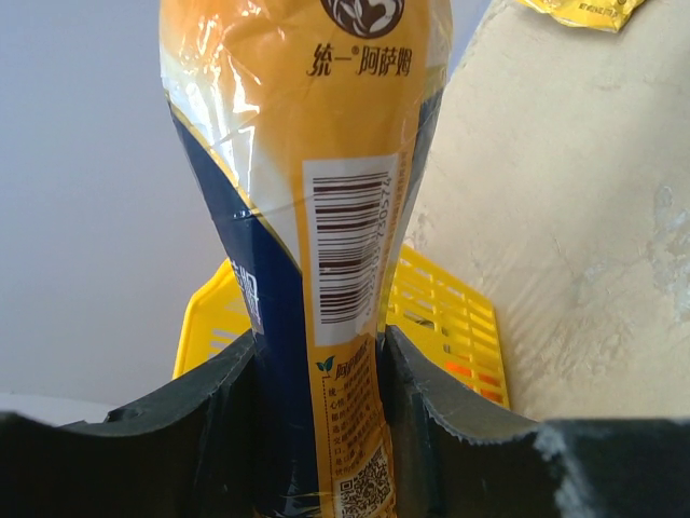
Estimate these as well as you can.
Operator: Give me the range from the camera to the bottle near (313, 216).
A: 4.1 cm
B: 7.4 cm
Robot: B
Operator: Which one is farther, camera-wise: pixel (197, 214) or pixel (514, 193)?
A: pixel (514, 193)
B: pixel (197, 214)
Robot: B
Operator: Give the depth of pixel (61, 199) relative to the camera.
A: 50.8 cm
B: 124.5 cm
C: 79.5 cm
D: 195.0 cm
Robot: A
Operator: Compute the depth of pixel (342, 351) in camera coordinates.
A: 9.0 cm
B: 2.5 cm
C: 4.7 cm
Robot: A
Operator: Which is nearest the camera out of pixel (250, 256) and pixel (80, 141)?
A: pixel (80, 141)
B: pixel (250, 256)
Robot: B
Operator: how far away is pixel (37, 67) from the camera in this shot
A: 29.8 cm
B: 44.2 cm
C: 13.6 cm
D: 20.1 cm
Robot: B
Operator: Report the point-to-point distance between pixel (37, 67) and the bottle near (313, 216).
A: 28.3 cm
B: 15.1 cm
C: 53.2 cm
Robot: C
